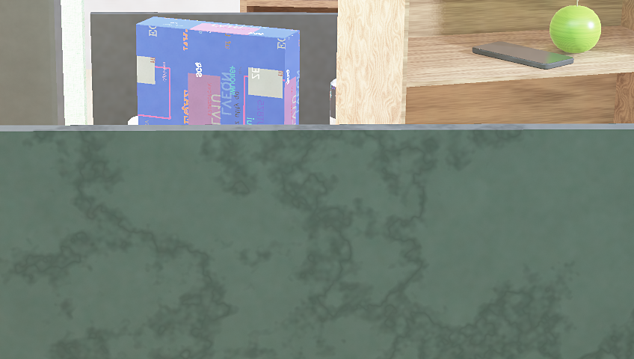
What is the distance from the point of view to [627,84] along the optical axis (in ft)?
8.011

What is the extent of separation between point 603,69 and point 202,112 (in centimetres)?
56.2

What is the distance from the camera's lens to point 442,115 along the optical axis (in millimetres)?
2393

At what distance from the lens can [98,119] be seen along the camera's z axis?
2888 millimetres

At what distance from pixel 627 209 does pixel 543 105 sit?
969 millimetres

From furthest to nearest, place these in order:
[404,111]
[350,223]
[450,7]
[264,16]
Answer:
1. [264,16]
2. [450,7]
3. [404,111]
4. [350,223]

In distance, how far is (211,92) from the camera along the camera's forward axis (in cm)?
204.7

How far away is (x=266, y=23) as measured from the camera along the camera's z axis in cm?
285.6

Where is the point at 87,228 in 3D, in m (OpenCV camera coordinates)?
(-0.215, 0.046, 1.456)

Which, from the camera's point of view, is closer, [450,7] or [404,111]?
[404,111]

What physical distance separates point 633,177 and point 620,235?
0.192ft

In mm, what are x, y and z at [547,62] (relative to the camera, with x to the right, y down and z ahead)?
(320, -162, 2159)

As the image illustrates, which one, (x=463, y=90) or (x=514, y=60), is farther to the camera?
(x=463, y=90)

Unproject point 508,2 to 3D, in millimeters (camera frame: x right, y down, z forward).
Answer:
(292, -269, 2373)

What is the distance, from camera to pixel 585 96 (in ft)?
8.085

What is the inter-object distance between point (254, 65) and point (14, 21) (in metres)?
1.978

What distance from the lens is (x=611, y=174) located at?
1.476m

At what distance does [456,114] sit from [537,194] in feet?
3.052

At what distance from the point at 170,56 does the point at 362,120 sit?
1.047 feet

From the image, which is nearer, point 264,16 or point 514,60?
point 514,60

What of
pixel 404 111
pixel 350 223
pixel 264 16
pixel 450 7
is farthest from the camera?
pixel 264 16

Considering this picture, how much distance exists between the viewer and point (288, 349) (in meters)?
1.507

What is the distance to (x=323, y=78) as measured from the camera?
2.895 metres
